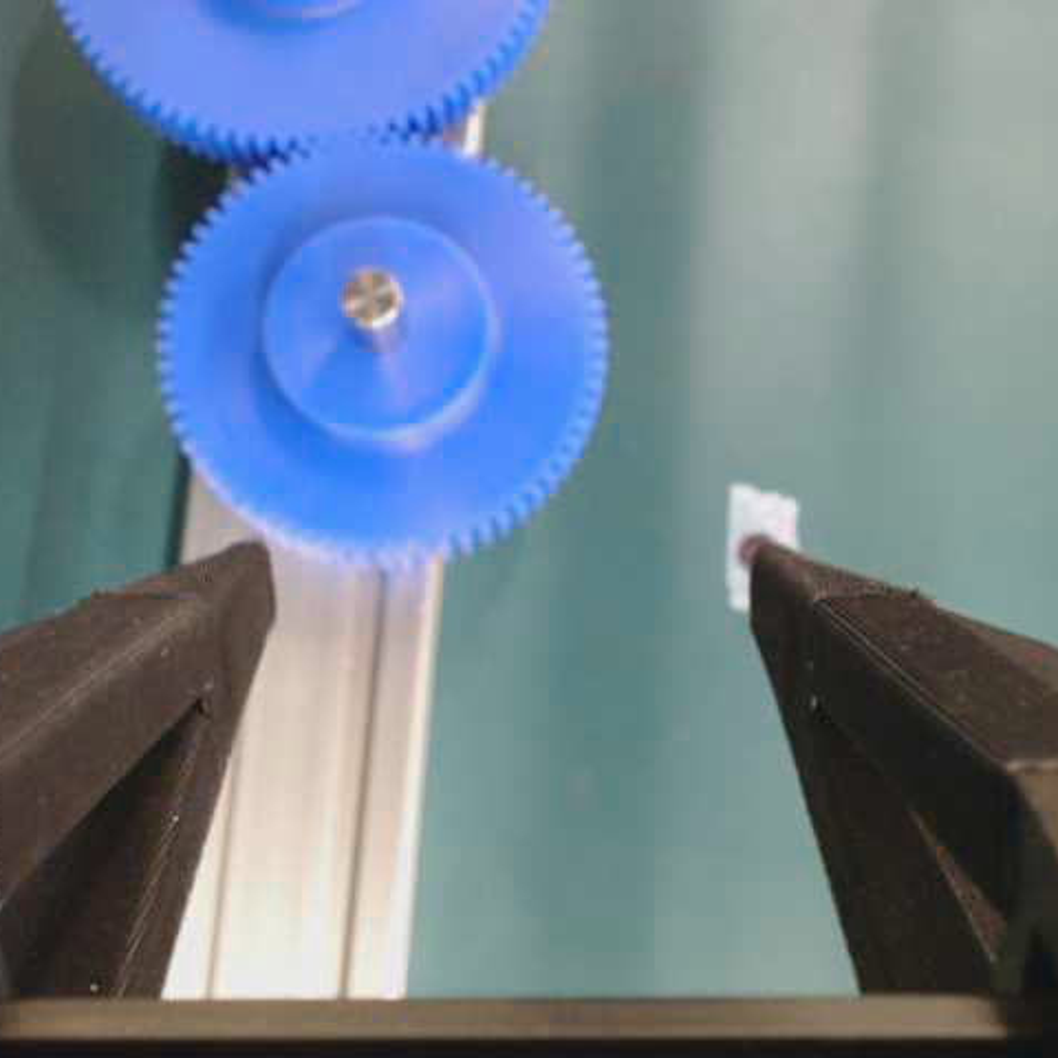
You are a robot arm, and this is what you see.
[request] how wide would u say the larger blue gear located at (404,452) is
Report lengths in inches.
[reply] The larger blue gear located at (404,452) has a width of 3.9 in.
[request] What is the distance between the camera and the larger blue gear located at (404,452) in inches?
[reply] Seen from the camera, the larger blue gear located at (404,452) lies at a depth of 11.9 in.
